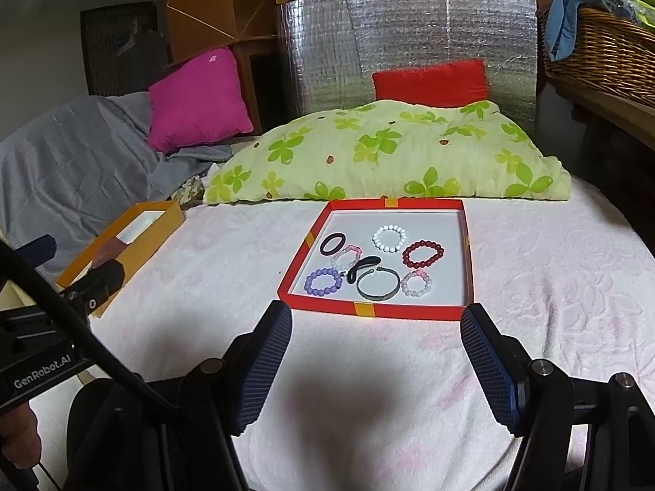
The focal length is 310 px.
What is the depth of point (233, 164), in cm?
75.0
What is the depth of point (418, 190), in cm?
63.3
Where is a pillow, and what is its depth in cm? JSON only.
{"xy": [383, 148], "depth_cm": 66.0}
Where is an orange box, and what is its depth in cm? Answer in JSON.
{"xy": [438, 220], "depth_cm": 55.5}
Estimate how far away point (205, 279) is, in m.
0.48
